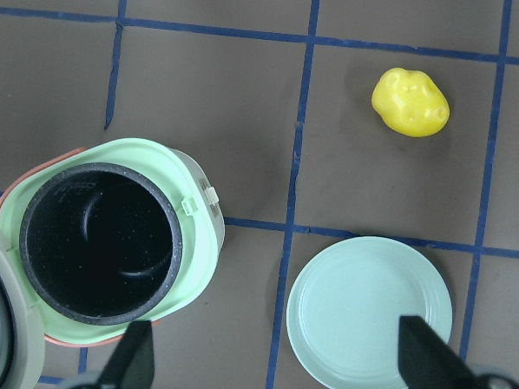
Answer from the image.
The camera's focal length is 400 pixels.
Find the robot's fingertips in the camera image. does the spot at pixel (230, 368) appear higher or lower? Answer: Lower
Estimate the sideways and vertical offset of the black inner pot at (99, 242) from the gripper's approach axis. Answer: Left by 17.6 centimeters and down by 4.0 centimeters
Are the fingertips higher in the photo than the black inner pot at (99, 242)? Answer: No
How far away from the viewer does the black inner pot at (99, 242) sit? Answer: About 45.5 centimeters
